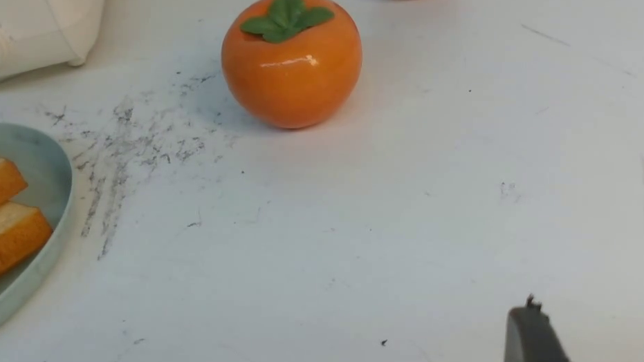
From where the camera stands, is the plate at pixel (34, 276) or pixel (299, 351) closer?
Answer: pixel (299, 351)
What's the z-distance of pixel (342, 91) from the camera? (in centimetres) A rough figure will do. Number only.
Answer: 36
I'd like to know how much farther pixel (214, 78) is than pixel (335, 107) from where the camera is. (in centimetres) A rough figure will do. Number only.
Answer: 8
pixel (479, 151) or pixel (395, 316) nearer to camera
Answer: pixel (395, 316)
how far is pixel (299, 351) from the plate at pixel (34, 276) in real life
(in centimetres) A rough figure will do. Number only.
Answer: 14
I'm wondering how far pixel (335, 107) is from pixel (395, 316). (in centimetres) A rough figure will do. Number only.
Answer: 15
